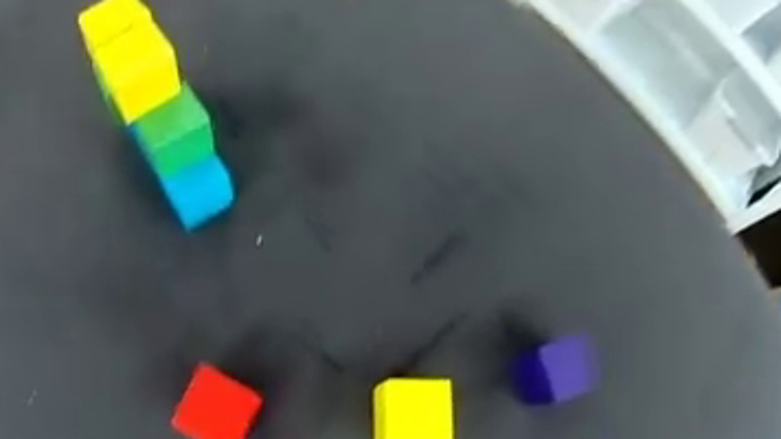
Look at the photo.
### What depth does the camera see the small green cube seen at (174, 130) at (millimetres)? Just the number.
178

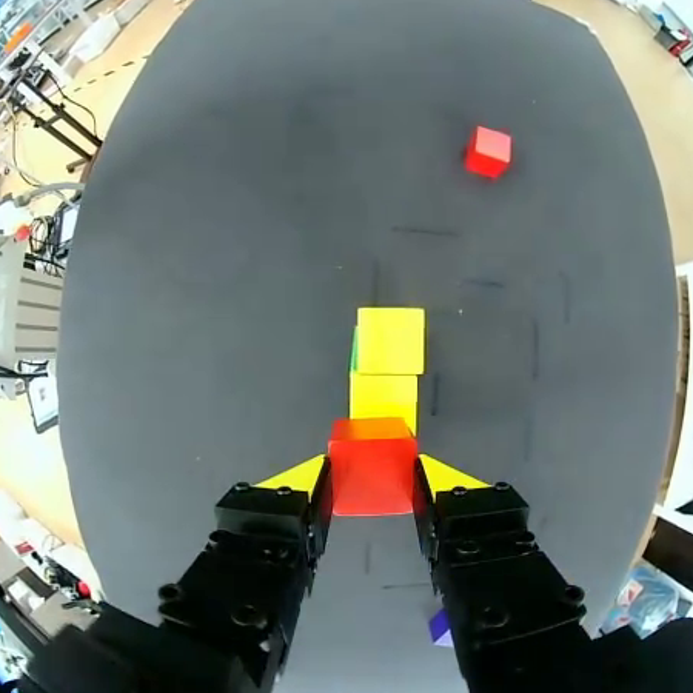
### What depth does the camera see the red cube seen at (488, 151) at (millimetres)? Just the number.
214

